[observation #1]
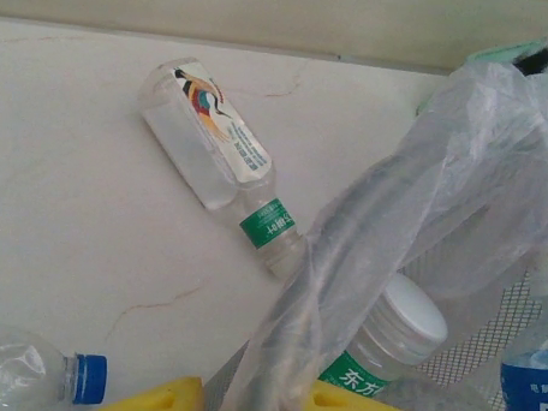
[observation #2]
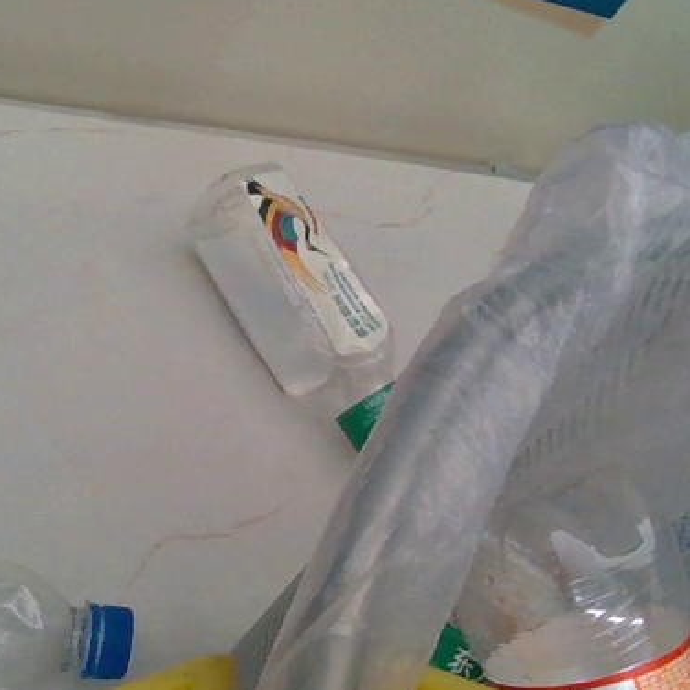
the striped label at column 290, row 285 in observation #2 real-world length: 0.117 metres
